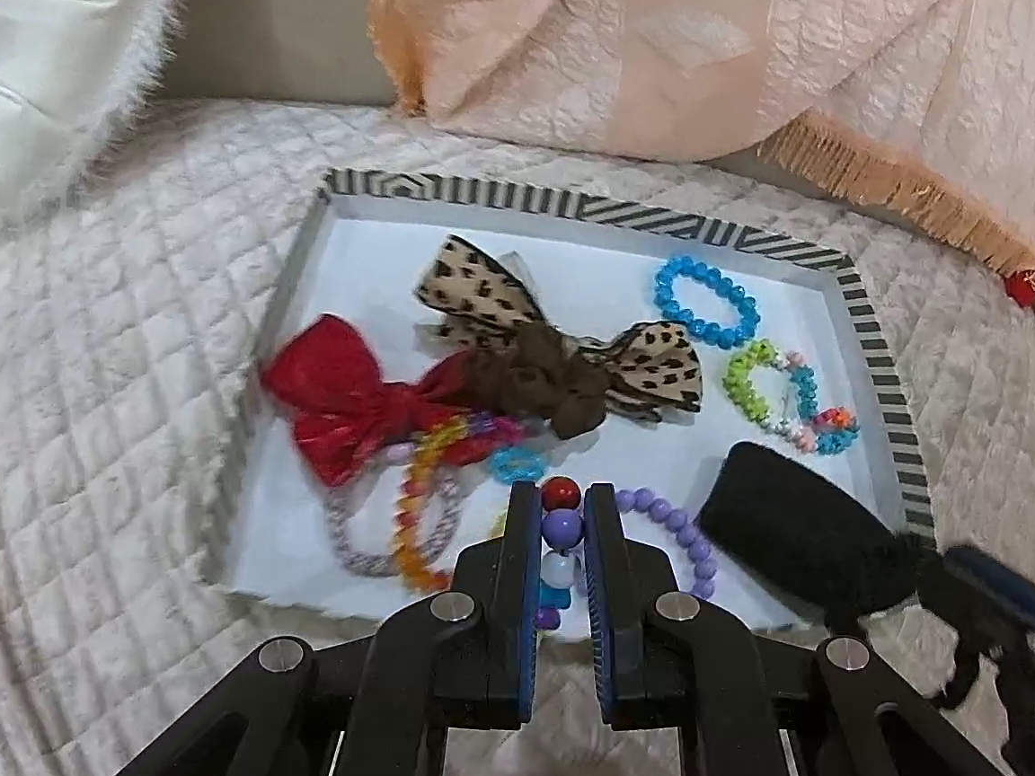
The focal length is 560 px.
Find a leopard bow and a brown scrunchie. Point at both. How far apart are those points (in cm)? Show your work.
Leopard bow: pixel (652, 368), depth ≈ 26.8 cm
Brown scrunchie: pixel (532, 376), depth ≈ 22.4 cm
Offset across the image ≈ 5.7 cm
Depth offset = 26.8 − 22.4 = 4.4 cm
Distance = √(offset across the image² + depth offset²) = √(5.7² + 4.4²) = 7.2 cm
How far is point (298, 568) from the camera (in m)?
0.201
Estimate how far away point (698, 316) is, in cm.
31.4
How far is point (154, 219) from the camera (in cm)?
28.6
